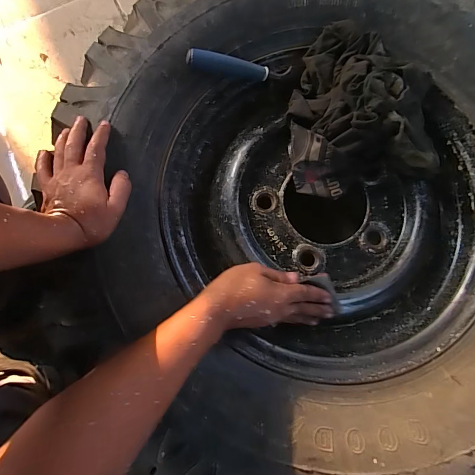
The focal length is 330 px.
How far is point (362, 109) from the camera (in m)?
0.397
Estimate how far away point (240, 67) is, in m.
0.445
